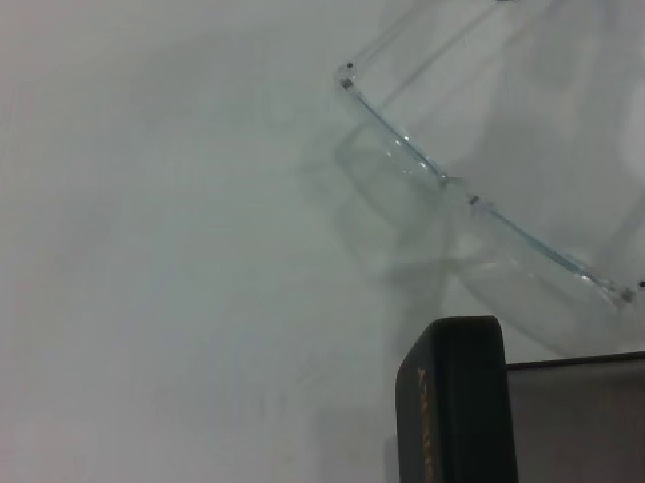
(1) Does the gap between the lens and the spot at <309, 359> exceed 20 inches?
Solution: No.
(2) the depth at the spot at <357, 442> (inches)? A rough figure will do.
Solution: 12 inches.
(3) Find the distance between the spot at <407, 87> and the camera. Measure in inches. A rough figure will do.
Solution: 14 inches.
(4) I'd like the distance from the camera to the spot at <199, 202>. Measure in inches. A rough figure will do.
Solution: 15 inches.
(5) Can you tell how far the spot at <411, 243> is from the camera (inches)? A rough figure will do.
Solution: 13 inches.
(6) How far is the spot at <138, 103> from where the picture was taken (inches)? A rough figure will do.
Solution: 17 inches.
